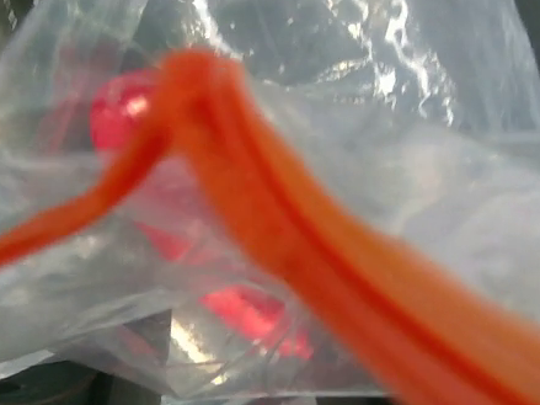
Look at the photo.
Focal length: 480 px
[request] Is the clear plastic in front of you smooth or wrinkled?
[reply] wrinkled
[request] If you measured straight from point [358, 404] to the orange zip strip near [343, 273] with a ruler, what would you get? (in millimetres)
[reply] 49 mm
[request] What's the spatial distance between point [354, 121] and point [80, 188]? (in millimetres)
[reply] 102 mm
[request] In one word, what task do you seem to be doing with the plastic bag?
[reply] Handling
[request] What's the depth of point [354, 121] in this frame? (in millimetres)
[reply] 185 mm
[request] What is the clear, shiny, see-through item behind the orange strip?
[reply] a plastic bag
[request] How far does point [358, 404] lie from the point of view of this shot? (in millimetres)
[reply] 81 mm
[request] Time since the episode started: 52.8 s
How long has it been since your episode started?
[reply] It has been 52.8 seconds since the episode started.
